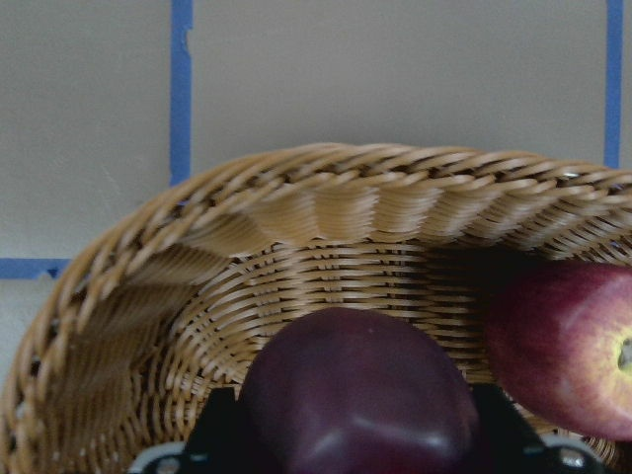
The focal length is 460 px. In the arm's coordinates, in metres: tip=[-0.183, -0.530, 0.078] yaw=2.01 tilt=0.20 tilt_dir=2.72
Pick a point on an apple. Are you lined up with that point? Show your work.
Apple: pixel (558, 326)
Where the gripper would land: (351, 402)
Gap right in the image ≈ 0.086 m
Gap up in the image ≈ 0.021 m
Image right, in the arm's axes = (cos(yaw), sin(yaw)) = (cos(2.01), sin(2.01)) = (-0.425, 0.905)
Image up, in the arm's axes = (-sin(yaw), cos(yaw)) = (-0.905, -0.425)
Move = gap right × image right + gap up × image up = 0.086 × (-0.425, 0.905) + 0.021 × (-0.905, -0.425) = (-0.056, 0.069) m
New position = tip + move = (-0.183, -0.530) + (-0.056, 0.069) = (-0.239, -0.461) m
Distance to move = √((-0.056)² + 0.069²) = 0.089 m
Lined up (within 0.02 m)? 0.089 ≥ 0.02, so no
